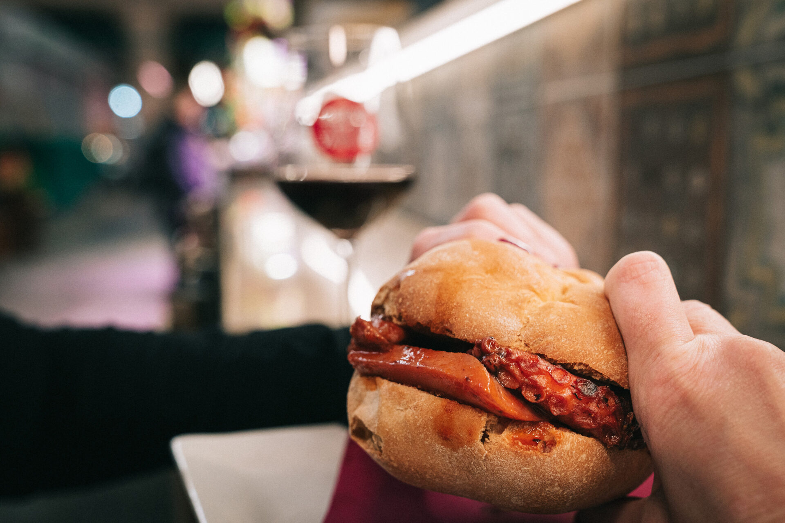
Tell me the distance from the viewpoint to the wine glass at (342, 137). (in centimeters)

Approximately 42.5 cm.

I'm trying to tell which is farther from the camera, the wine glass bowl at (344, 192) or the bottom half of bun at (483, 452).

The wine glass bowl, by depth.

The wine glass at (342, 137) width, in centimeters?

Somewhere near 6.9 cm.

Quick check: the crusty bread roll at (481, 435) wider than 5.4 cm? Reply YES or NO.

YES

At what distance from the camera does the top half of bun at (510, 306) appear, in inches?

I'd estimate 10.2 in.

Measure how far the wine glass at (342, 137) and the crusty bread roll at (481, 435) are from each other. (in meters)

About 0.227 m.

